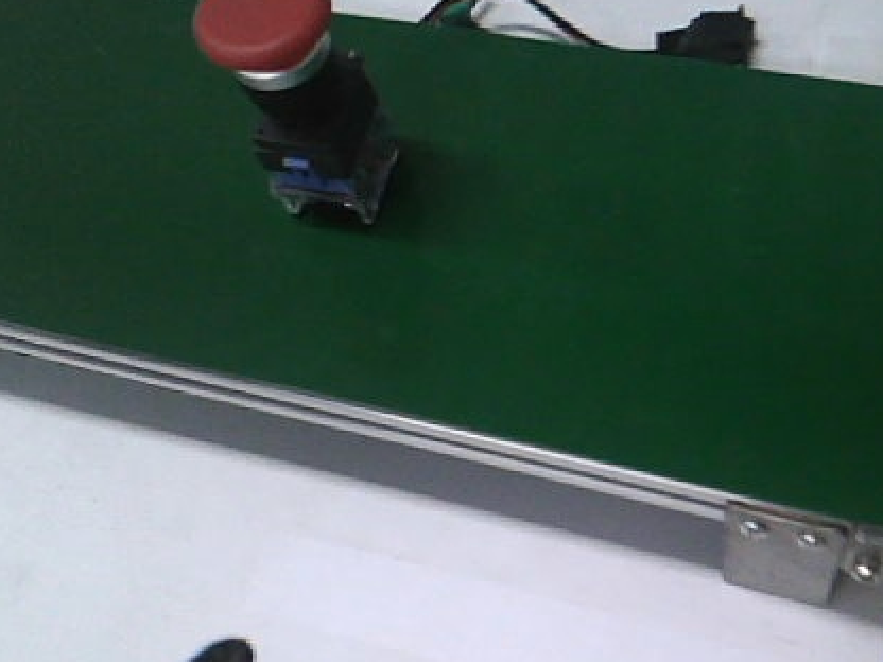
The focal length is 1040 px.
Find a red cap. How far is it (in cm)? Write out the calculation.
Pixel: (264, 15)
Edge pixels: (194, 16), (330, 16)
Apparent size = 330 - 194 = 136 px
Real size ~ 3.6 cm
Distance from the camera = focal length * real size / apparent size = 1040 * 3.6 / 136 = 27.5 cm
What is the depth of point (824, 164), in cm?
32.6
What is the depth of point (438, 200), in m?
0.339
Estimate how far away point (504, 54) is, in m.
0.362
